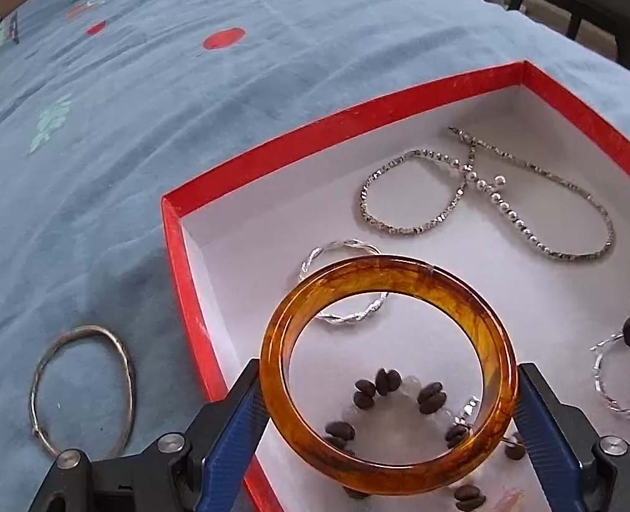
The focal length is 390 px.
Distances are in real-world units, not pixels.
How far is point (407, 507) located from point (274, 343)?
2.86 inches

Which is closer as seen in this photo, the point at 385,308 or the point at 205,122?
the point at 385,308

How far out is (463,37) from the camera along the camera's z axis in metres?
0.267

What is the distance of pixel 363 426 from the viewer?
127 mm

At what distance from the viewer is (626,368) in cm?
11.5

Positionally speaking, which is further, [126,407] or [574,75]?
[574,75]

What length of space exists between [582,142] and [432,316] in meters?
0.125

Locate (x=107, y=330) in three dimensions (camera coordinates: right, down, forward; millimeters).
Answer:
(-100, 33, 161)

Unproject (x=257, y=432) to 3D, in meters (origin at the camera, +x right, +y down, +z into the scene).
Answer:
(-0.017, 0.048, 0.098)

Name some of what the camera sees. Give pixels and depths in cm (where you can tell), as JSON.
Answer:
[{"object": "bed", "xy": [71, 151], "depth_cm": 26.3}, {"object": "amber bangle", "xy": [389, 376]}]

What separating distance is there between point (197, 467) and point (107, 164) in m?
0.234

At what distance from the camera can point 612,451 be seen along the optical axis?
5.5cm

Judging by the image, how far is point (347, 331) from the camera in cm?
15.0

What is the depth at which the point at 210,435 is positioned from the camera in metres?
0.079

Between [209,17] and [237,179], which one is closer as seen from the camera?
[237,179]

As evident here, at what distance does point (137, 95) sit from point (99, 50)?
0.763 ft

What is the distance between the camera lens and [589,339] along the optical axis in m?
0.127

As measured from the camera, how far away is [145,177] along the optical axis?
0.220m
